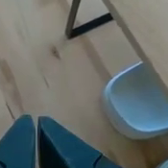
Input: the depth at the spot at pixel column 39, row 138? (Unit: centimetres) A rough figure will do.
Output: ~9 centimetres
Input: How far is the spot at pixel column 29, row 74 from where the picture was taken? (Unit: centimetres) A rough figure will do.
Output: ~39 centimetres
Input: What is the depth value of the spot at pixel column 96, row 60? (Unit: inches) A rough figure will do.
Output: ~16 inches
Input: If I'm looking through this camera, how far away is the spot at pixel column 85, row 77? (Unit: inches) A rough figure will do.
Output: ~16 inches
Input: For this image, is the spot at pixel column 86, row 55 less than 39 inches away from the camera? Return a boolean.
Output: true
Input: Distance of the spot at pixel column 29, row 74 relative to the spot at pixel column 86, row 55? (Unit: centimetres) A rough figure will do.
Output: ~8 centimetres
